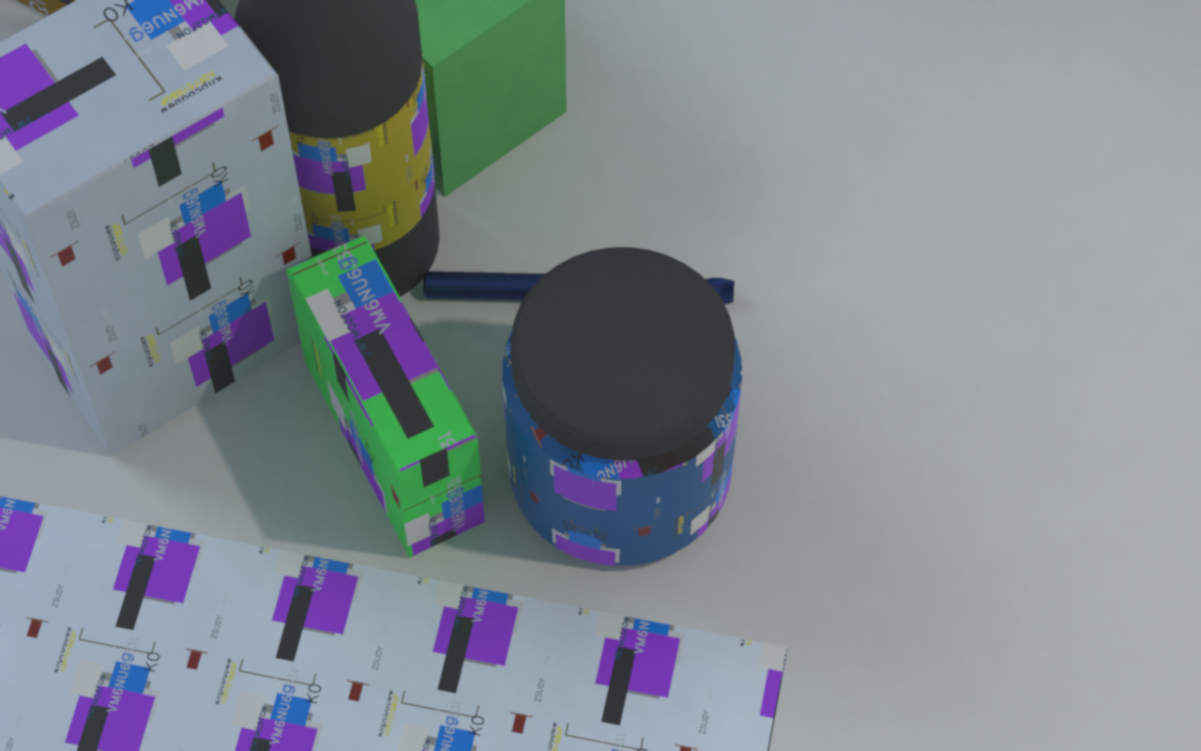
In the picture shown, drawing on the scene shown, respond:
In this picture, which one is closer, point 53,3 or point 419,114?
point 419,114

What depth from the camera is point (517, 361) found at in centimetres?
85.9

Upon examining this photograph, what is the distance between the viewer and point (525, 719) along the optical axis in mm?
905

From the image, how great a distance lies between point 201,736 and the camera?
35.50 inches

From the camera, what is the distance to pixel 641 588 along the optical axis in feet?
3.043

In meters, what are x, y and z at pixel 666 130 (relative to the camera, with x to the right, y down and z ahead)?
(0.025, -0.093, 1.014)

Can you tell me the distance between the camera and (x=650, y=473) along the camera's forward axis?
0.862 m

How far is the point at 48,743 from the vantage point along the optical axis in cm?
90.1

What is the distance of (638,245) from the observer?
990 mm

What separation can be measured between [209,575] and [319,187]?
0.141 meters

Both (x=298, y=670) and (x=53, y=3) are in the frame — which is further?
(x=53, y=3)

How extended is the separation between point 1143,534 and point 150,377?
1.147ft

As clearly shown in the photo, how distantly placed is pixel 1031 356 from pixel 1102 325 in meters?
0.029

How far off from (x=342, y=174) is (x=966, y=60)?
10.58 inches

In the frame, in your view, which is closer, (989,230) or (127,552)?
(127,552)

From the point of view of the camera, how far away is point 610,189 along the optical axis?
39.44 inches

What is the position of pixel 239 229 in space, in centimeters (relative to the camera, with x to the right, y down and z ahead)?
(-11.9, -4.8, 88.4)

